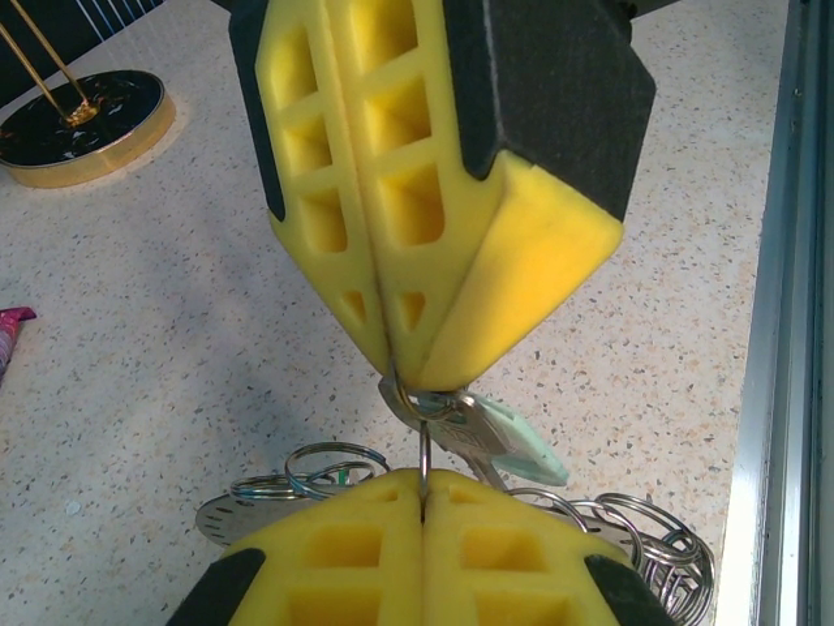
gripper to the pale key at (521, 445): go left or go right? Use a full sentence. From the hand's current position, the pale key at (521, 445) is to the right.
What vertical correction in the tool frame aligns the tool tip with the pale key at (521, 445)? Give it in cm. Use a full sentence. In the end effector frame, the vertical misalignment between the approach axis and the pale key at (521, 445) is 1.2 cm up.
